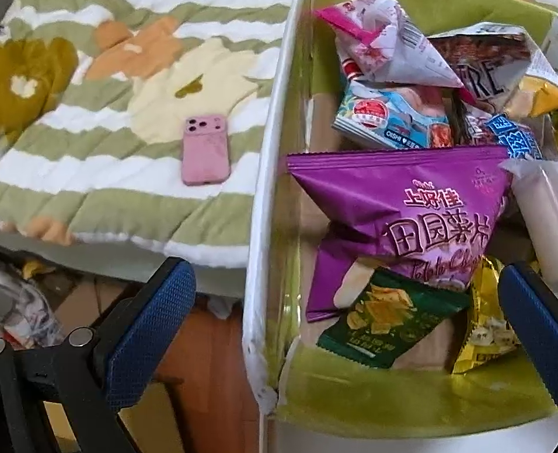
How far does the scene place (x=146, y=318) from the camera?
0.090m

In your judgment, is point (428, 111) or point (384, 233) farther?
point (428, 111)

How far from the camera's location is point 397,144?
0.238m

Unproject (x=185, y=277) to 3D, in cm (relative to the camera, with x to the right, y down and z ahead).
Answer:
(-3.0, 1.7, 11.1)

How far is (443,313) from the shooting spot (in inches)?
7.02

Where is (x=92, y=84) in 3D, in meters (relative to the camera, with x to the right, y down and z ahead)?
(-0.400, -0.265, 0.631)

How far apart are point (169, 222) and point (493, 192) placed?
0.439m

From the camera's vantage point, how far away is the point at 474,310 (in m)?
0.205

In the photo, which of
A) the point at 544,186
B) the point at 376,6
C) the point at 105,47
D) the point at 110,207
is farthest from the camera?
the point at 105,47

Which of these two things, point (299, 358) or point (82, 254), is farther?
point (82, 254)

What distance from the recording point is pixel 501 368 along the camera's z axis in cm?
20.5

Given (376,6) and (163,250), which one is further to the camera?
(163,250)

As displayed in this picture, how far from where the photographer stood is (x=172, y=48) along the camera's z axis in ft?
2.249

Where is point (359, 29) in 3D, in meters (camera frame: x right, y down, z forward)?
(0.060, -0.154, 0.247)

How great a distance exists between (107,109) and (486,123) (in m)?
0.640

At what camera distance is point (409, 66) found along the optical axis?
0.762 feet

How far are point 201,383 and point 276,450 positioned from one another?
0.709 m

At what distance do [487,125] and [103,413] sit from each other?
0.930ft

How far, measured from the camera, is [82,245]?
562 millimetres

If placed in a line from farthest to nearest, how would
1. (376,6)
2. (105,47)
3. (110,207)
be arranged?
(105,47), (110,207), (376,6)

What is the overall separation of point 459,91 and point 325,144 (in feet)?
0.413

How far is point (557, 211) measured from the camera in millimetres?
178

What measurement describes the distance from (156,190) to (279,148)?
40.2 cm
